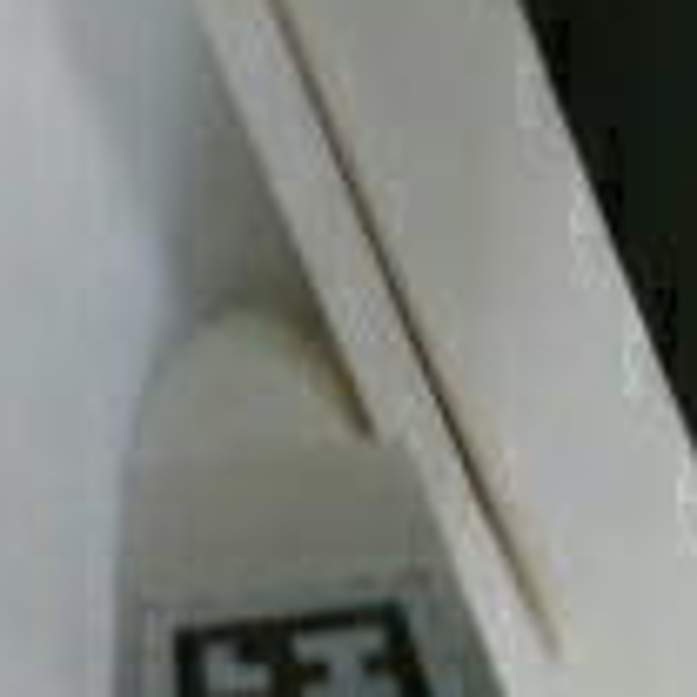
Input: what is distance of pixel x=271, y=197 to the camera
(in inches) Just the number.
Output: 5.6
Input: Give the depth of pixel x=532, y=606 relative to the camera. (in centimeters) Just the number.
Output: 12.9
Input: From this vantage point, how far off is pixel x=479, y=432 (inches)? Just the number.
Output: 4.9
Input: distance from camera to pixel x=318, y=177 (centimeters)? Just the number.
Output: 11.8
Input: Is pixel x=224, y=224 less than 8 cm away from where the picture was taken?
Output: No.
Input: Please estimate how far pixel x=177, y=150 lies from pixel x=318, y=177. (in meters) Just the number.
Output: 0.030
